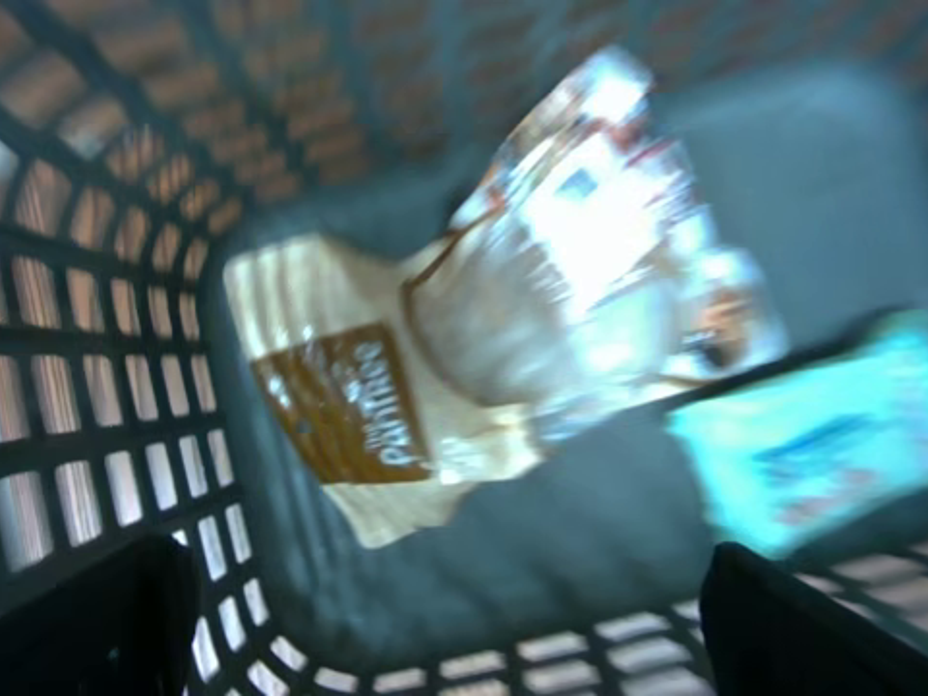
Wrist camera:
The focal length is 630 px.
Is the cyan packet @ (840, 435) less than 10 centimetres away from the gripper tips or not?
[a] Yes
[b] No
[b]

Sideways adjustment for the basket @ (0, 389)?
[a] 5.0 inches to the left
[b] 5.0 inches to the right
[a]

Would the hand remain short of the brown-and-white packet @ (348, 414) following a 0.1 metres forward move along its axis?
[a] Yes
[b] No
[a]

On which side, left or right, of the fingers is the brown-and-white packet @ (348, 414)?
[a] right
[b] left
[b]

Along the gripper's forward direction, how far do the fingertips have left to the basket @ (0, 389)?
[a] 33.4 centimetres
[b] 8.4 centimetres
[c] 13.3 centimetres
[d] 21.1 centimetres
[b]

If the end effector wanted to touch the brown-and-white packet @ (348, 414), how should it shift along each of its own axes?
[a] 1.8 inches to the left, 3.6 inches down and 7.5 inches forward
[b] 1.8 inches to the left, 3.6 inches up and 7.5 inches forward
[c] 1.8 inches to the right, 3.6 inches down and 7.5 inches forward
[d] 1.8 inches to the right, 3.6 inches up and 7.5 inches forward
[a]

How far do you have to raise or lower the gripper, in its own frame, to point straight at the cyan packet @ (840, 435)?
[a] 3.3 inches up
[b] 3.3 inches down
[b]

